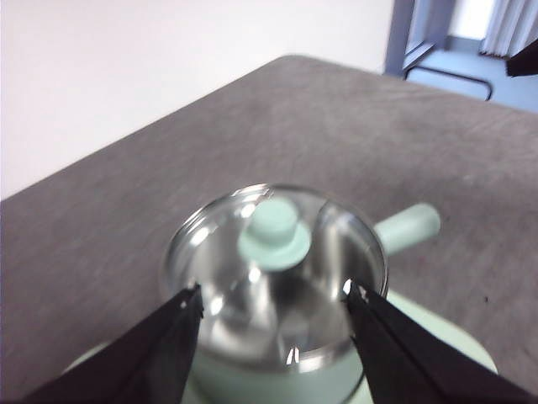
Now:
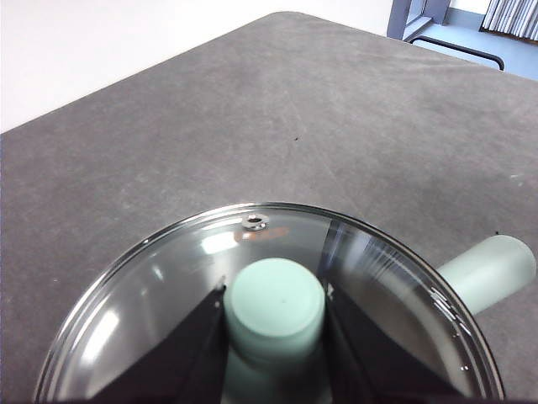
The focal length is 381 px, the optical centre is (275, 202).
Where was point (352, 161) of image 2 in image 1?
[342, 171]
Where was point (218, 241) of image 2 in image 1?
[245, 206]
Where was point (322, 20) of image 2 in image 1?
[320, 61]
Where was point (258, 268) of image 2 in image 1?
[265, 204]
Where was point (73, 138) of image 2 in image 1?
[132, 162]
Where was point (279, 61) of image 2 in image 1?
[285, 97]
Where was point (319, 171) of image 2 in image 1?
[316, 179]
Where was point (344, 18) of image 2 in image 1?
[342, 55]
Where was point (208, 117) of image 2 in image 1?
[231, 143]
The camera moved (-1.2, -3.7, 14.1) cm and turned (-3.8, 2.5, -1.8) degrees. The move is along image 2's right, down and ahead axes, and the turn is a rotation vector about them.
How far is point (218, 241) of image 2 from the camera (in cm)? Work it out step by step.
Same point in image 1: (245, 206)
Lens distortion: small
With the camera's turn undone = (245, 206) rotated by (3.8, -2.5, 1.8) degrees = (228, 179)
Disparity in y = 179 - 241 = -62 px
Pixels from centre = 179 - 202 = -23 px
Depth = (focal length × move down - pixels from centre × move ahead) / disparity = (381 × (-3.7) - (-23) × 14.1) / (-62) = (-1409.7 - (-324.3)) / (-62) = -1085.4 / (-62) = 17.5 cm
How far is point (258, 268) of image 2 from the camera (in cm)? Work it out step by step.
Same point in image 1: (265, 204)
Lens distortion: small
With the camera's turn undone = (265, 204) rotated by (3.8, -2.5, 1.8) degrees = (249, 178)
Disparity in y = 178 - 268 = -90 px
Pixels from centre = 178 - 202 = -24 px
Depth = (focal length × move down - pixels from centre × move ahead) / disparity = (381 × (-3.7) - (-24) × 14.1) / (-90) = (-1409.7 - (-338.4)) / (-90) = -1071.3 / (-90) = 11.9 cm
